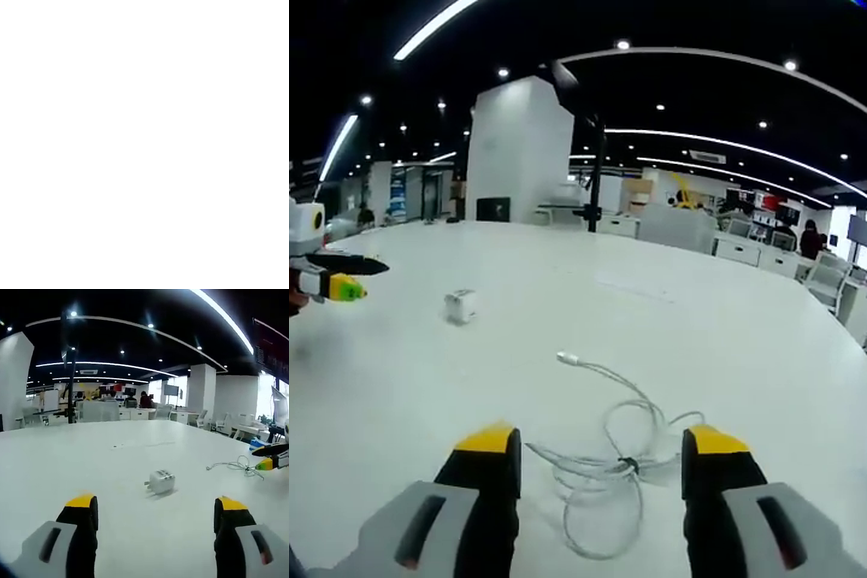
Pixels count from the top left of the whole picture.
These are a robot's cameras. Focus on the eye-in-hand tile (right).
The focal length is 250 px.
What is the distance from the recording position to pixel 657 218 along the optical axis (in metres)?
1.43

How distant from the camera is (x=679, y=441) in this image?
6.34 inches

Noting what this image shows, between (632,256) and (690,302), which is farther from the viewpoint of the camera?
(632,256)

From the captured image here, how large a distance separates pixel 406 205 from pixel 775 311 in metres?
7.36

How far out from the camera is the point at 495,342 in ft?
0.92

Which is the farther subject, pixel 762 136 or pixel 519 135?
pixel 762 136

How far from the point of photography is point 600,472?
13.8 cm

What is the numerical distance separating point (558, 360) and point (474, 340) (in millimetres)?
108

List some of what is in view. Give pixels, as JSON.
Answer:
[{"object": "Type-C cable", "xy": [614, 464]}]

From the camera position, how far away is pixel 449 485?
5.5 cm

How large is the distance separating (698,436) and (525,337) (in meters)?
0.24

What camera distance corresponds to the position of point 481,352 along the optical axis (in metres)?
0.26

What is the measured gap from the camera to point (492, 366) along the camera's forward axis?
23.9 cm

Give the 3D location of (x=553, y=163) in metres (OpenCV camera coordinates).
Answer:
(-0.363, -1.701, 3.164)

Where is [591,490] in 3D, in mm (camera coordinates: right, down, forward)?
(5, 128, 124)

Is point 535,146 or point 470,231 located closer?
point 470,231

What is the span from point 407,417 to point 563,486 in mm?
140

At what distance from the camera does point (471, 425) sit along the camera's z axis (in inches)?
6.56
